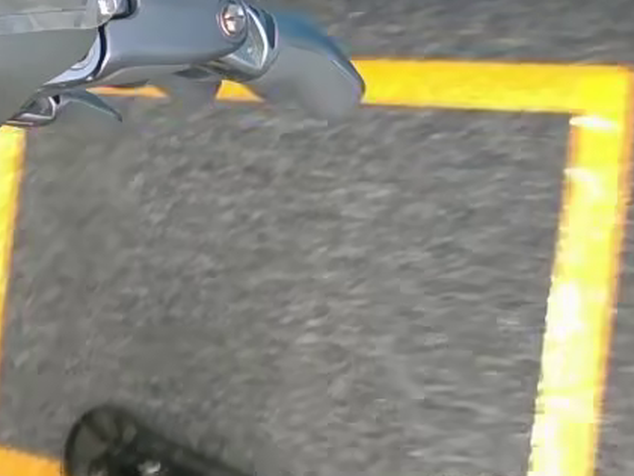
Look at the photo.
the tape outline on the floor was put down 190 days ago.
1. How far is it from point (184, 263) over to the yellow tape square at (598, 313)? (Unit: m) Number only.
0.218
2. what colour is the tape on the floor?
the tape is yellow.
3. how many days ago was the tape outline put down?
it was put down 190 days ago.
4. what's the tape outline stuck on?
the tape is on a grey, rough-textured floor that looks like carpet.
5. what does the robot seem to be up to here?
reaching over a marked-off area
